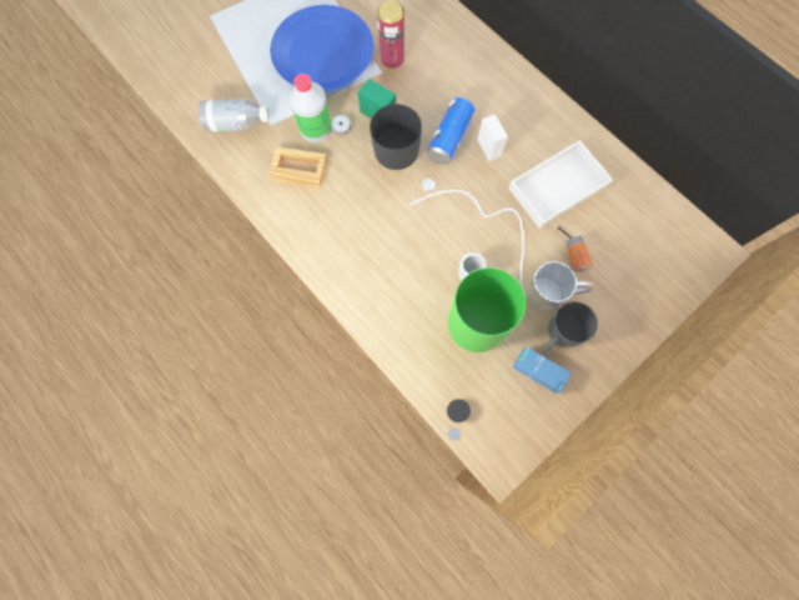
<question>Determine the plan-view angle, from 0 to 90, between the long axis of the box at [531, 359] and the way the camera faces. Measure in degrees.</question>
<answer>About 55 deg.</answer>
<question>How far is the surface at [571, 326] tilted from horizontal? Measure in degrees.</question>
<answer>About 0 deg.</answer>
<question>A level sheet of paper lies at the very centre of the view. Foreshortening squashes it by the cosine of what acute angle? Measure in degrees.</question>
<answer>About 16 deg.</answer>
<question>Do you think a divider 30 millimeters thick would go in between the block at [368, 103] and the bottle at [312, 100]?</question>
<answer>Yes.</answer>
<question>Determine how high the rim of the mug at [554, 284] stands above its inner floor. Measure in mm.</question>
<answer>About 73 millimeters.</answer>
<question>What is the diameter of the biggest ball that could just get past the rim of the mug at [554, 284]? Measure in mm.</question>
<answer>About 71 millimeters.</answer>
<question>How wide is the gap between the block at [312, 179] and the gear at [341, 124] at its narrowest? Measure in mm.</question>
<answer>About 58 millimeters.</answer>
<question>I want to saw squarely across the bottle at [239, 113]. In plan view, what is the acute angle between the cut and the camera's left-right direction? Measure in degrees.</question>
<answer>About 89 deg.</answer>
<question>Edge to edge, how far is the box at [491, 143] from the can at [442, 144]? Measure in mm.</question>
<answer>About 28 millimeters.</answer>
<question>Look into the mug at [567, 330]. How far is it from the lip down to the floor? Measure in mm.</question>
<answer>About 62 millimeters.</answer>
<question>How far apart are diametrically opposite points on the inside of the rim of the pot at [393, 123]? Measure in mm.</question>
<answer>About 99 millimeters.</answer>
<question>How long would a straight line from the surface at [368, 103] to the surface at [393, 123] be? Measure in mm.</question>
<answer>About 63 millimeters.</answer>
